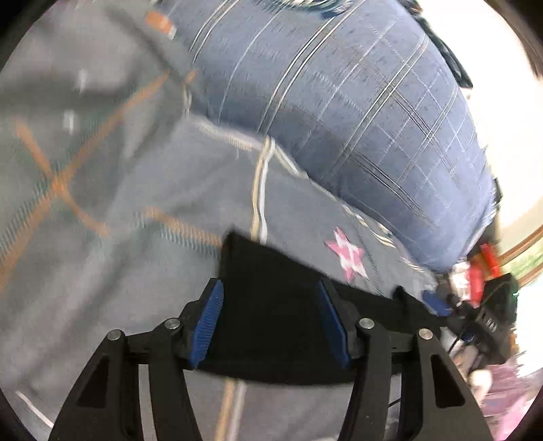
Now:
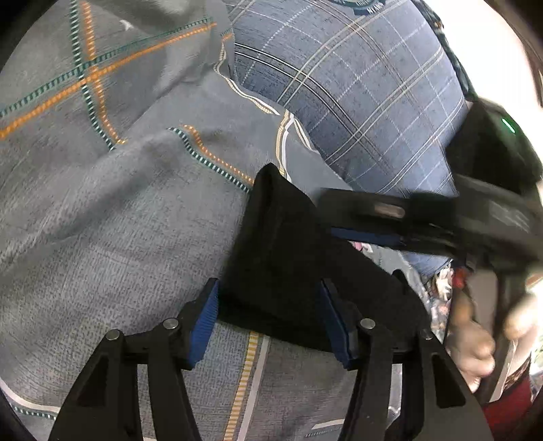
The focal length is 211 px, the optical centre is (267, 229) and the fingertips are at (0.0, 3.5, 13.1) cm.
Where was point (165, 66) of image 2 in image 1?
[126, 138]
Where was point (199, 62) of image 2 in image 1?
[163, 116]
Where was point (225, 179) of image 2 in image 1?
[198, 252]
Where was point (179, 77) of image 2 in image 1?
[145, 140]
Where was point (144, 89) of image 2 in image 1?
[111, 169]
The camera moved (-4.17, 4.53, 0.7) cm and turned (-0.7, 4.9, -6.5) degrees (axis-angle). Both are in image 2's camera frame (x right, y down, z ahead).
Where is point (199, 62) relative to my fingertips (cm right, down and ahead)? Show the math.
Same point in image 1: (163, 116)
Lens distortion: large, but it has little effect on this depth
With the camera's turn undone = (163, 116) rotated by (0.7, -4.9, 6.5) degrees = (153, 95)
Disparity in x = 153 − 199 = -46 px
Pixels from centre = 153 − 267 = -114 px
Depth = (focal length × move right − pixels from centre × move ahead) / disparity = (211 × (-4.17) − (-114) × 0.7) / (-46) = (-879.87 − (-79.8)) / (-46) = -800.07 / (-46) = 17.4 cm
Right of the camera ≈ -7.8 cm
Down from the camera ≈ -18.9 cm
Offset = (right, down, depth) − fingertips = (-7.8, -18.9, 17.4) − (0.0, 3.5, 13.1) = (-7.8, -22.4, 4.3) cm
Between the fingers? no
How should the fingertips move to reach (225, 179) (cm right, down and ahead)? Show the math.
Same point in image 1: (198, 252)
Lens distortion: small
With the camera's turn undone = (198, 252) rotated by (0.7, -4.9, 6.5) degrees = (175, 241)
Disparity in y = 241 − 179 = 62 px
Pixels from centre = 241 − 229 = 12 px
Depth = (focal length × move down − pixels from centre × move ahead) / disparity = (211 × 4.53 − 12 × 0.7) / 62 = (955.83 − 8.4) / 62 = 947.43 / 62 = 15.3 cm
Right of the camera ≈ -3.2 cm
Down from the camera ≈ -3.7 cm
Offset = (right, down, depth) − fingertips = (-3.2, -3.7, 15.3) − (0.0, 3.5, 13.1) = (-3.2, -7.2, 2.2) cm
Between the fingers? no
